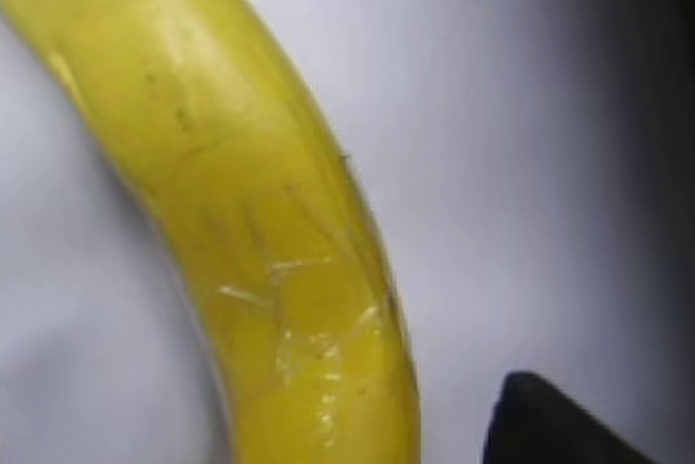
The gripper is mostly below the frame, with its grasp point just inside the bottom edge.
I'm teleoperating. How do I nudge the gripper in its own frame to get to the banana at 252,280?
right by 0.1 centimetres, up by 2.0 centimetres, forward by 1.2 centimetres
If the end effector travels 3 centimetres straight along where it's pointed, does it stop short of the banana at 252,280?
no
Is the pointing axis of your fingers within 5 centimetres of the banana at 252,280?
yes
